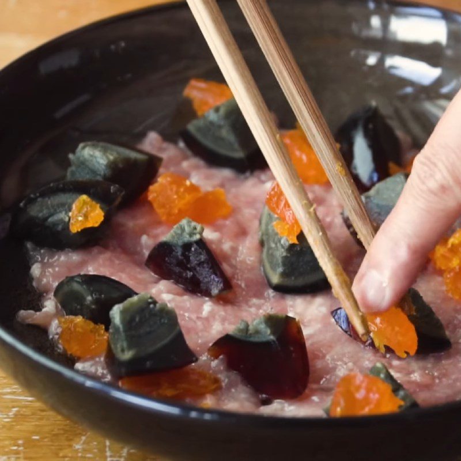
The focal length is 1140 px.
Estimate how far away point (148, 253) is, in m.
0.376
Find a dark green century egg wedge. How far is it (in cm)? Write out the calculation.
Position in the image: (420, 322)
Endpoints: (331, 314), (445, 332)
Apparent size = √((445 − 331)² + (332 − 314)²) = 115 px
Actual size ≈ 3.4 cm
Distance from the camera = focal length × actual size ÷ apparent size = 1140 × 3.4 ÷ 115 = 33.7 cm
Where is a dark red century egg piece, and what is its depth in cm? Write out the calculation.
Position in the image: (268, 355)
Endpoints: (227, 333), (308, 377)
Apparent size = √((308 − 227)² + (377 − 333)²) = 92 px
Actual size ≈ 2.6 cm
Distance from the camera = focal length × actual size ÷ apparent size = 1140 × 2.6 ÷ 92 = 32.2 cm
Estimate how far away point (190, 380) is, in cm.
31.9
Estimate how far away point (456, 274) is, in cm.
35.7
